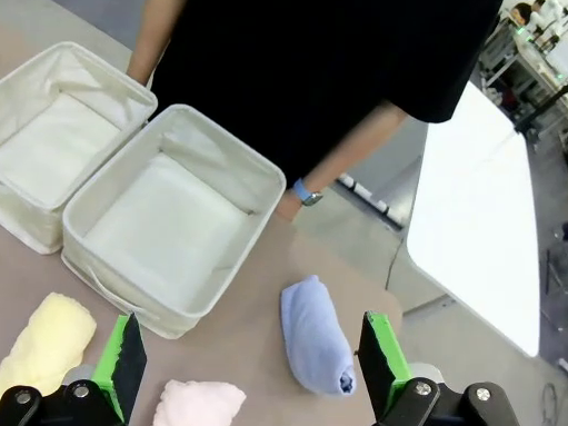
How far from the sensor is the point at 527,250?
3.990ft

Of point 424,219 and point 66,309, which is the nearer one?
point 66,309

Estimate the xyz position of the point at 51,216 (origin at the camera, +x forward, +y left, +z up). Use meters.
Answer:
(0.446, 0.288, -0.006)

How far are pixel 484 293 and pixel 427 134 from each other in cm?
52.4

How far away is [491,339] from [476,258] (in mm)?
1748

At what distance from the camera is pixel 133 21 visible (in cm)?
214.2

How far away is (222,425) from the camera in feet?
1.576

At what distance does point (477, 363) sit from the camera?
2213mm

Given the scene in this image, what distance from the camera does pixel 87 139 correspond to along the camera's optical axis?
2.087 feet

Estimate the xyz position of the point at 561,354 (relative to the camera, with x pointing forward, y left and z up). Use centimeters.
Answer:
(278.5, -243.6, -123.2)

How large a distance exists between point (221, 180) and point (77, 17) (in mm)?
1947

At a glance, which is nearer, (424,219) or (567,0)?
(424,219)

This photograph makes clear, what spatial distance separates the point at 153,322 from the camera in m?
0.522

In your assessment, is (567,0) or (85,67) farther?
(567,0)

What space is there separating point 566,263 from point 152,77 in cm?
414.7

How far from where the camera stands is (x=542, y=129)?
454.1 cm

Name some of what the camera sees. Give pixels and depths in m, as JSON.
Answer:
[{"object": "light blue cone-folded terry towel", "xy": [317, 334], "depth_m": 0.559}, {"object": "pale pink rolled terry towel", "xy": [191, 417], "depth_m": 0.457}]

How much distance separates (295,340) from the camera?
600 millimetres
